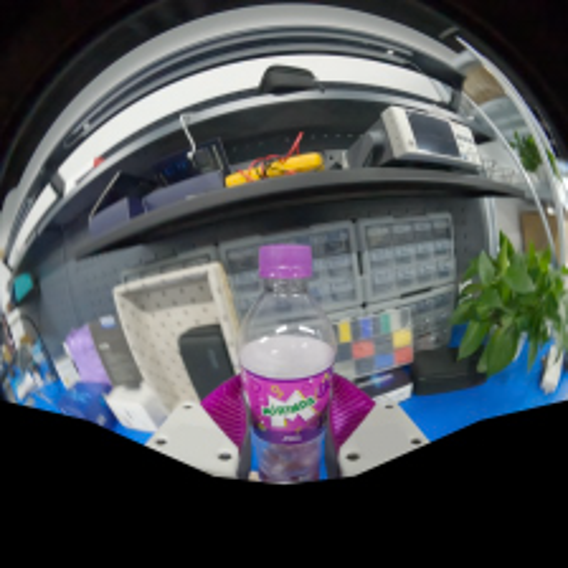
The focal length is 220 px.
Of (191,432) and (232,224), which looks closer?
(191,432)

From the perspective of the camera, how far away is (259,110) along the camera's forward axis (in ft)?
1.171

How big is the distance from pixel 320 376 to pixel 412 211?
0.658 meters

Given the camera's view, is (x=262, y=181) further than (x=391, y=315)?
No

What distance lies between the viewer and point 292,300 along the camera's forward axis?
11.1cm

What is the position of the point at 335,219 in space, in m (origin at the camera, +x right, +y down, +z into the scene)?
(0.142, -0.177, 0.587)

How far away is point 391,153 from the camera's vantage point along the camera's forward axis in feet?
0.884

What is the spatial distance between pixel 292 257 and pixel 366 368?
40.9 centimetres

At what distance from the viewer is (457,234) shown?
586mm

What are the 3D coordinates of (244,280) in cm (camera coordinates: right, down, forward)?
(-8.2, -0.6, 44.9)

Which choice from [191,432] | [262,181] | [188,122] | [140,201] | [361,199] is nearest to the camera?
[191,432]

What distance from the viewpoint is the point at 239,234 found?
1.954 ft

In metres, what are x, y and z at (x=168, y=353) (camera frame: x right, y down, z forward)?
(-0.283, 0.172, 0.468)

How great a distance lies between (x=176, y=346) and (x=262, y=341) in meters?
0.451

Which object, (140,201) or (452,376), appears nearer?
(452,376)

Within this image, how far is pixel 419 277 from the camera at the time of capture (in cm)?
45.5

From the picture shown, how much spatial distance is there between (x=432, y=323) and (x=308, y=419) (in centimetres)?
52.9

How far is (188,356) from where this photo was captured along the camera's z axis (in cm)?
38.1

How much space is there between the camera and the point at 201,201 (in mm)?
283

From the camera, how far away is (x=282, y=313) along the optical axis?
106 millimetres

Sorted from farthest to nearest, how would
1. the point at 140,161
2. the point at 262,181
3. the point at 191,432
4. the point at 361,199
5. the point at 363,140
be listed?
1. the point at 361,199
2. the point at 140,161
3. the point at 363,140
4. the point at 262,181
5. the point at 191,432

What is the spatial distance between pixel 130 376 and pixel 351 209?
2.497 ft

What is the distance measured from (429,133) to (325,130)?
14.24 inches
